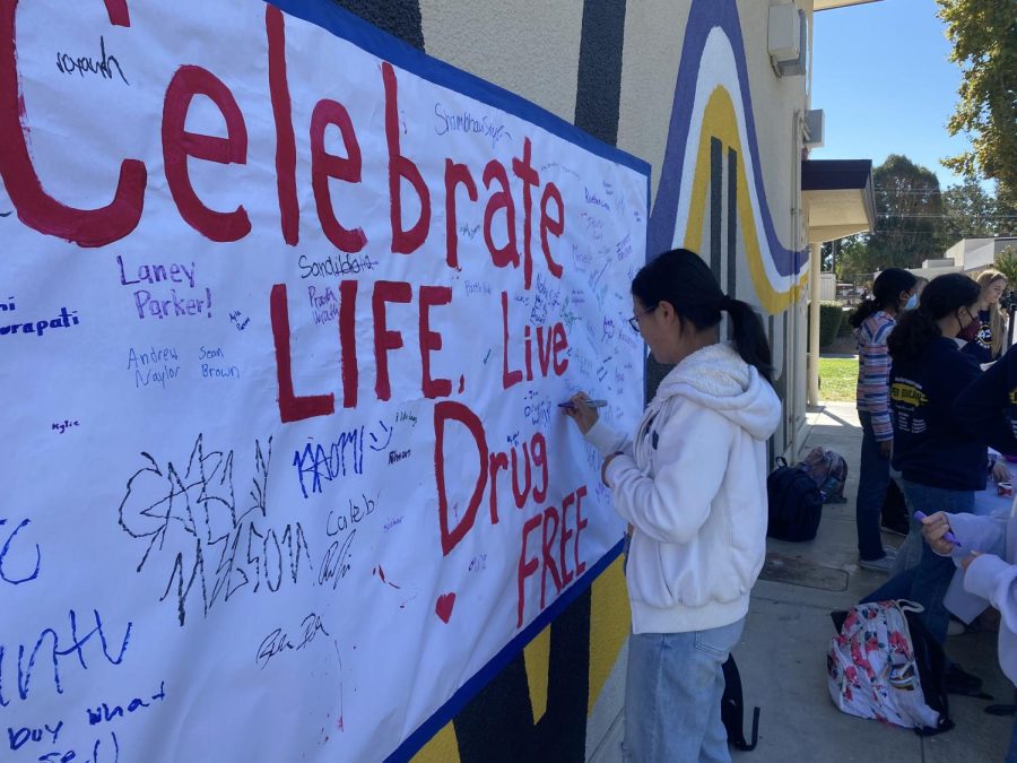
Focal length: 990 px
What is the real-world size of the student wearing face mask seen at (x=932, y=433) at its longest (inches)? About 58.1 inches
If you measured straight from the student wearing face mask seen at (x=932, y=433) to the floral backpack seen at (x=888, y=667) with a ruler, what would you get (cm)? About 86.0 centimeters
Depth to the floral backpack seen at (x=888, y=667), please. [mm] About 3417 millimeters
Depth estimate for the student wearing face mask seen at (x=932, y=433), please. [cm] About 362.8 centimeters
